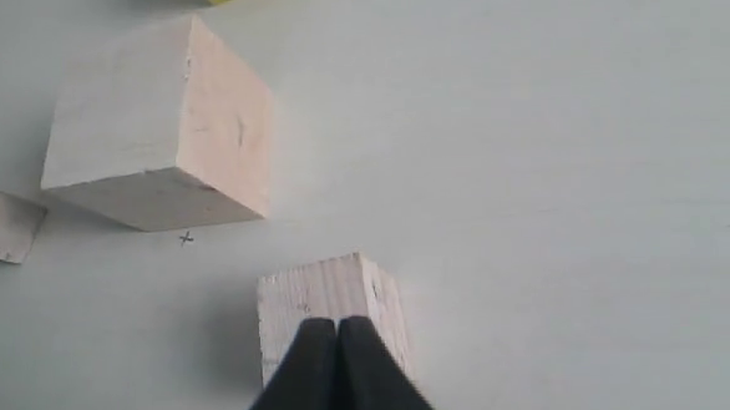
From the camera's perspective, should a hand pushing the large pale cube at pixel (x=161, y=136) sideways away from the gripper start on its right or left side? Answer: right
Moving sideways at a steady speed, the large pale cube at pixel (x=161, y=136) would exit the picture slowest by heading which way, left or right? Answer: right
